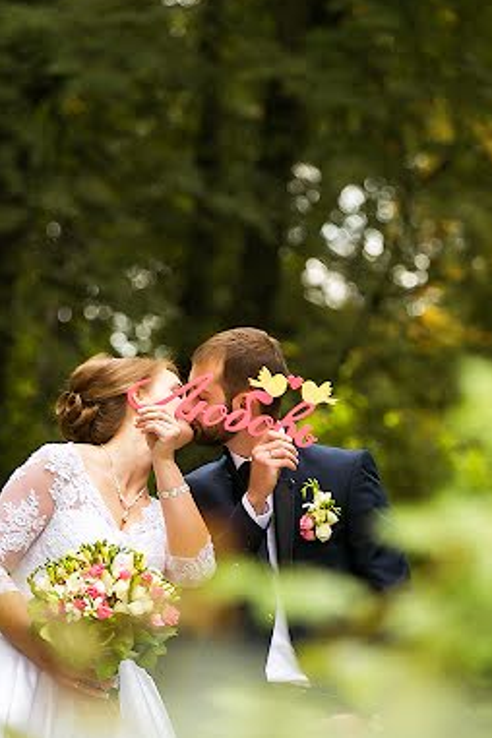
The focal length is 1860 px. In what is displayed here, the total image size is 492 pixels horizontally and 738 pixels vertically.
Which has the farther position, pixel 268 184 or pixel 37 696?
pixel 268 184

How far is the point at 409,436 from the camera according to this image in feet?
49.4

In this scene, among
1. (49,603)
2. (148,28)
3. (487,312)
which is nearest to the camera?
(49,603)

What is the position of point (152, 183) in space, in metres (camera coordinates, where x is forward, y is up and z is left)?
(14.57, 1.45, 0.73)

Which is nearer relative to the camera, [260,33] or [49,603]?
[49,603]

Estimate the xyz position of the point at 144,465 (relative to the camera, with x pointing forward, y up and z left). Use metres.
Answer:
(5.12, -0.27, 0.28)

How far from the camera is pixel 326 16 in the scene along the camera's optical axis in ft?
47.6

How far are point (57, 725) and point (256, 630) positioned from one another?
0.67 m

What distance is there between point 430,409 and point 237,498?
10279 mm

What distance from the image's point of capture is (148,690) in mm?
5204

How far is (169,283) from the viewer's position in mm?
14855

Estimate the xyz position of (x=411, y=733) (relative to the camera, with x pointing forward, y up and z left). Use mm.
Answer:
(1145, -225, -102)

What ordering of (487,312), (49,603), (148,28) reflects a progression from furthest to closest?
(487,312)
(148,28)
(49,603)

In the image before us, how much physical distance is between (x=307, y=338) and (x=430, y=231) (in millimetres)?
1572

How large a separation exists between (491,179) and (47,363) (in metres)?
4.08

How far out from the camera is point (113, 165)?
14.9m

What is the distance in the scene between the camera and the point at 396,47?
13401 mm

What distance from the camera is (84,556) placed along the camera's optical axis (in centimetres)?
459

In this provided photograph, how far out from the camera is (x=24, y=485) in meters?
4.86

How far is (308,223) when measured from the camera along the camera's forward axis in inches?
582

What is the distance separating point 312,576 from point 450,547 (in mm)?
122

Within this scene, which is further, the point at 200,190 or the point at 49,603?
the point at 200,190

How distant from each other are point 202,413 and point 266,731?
2811 millimetres
